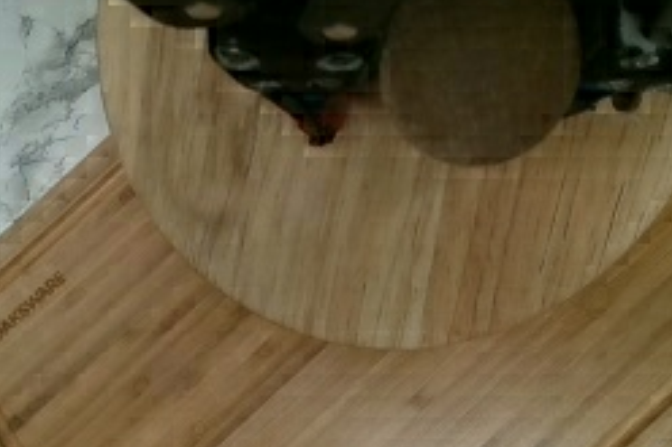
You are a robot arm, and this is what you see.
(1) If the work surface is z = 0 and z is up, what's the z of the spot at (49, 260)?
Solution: about 19 millimeters
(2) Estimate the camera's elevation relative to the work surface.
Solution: about 414 millimeters
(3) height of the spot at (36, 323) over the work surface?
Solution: about 19 millimeters
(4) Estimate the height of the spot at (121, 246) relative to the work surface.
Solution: about 19 millimeters
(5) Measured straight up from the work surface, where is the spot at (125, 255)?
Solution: about 19 millimeters
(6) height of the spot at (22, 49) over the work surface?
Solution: about 0 millimeters
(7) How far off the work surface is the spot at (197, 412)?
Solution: about 18 millimeters
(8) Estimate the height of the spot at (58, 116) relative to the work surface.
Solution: about 0 millimeters
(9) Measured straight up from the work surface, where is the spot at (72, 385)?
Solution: about 18 millimeters
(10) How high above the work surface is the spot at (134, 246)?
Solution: about 19 millimeters
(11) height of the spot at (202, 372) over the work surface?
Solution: about 18 millimeters
